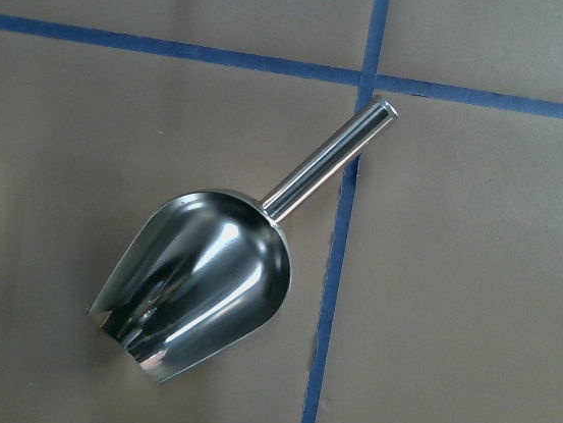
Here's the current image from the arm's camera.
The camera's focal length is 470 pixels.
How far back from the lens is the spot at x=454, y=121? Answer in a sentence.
In this image, the depth of the spot at x=454, y=121 is roughly 32.4 cm.
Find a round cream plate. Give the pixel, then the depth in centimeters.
I can't answer that: there isn't a round cream plate in the photo.
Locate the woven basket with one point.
I can't answer that: there isn't a woven basket in the photo.
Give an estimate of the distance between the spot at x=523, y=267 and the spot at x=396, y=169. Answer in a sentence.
Going straight from the spot at x=523, y=267 to the spot at x=396, y=169 covers 11.5 cm.
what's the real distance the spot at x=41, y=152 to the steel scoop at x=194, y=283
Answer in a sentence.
The segment joining the spot at x=41, y=152 and the steel scoop at x=194, y=283 has a length of 14.1 cm.
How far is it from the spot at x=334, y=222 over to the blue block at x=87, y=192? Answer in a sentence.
No blue block in view, so I can't say.
